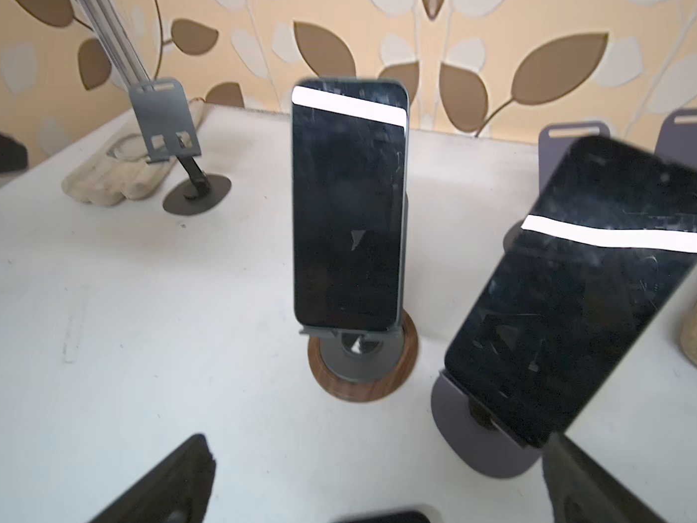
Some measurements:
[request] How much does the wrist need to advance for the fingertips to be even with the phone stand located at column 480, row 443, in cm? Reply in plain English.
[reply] Ignoring sideways offset, the phone stand located at column 480, row 443 is ahead of the fingertips along the gripper's axis by 9.6cm.
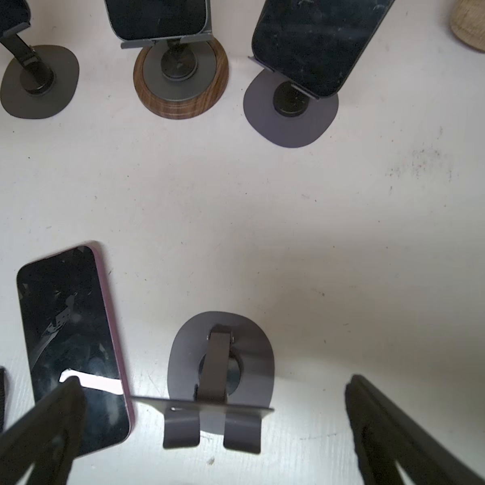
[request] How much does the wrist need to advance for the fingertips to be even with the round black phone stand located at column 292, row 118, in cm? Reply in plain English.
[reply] Ignoring sideways offset, the round black phone stand located at column 292, row 118 is ahead of the fingertips along the gripper's axis by 21.5cm.
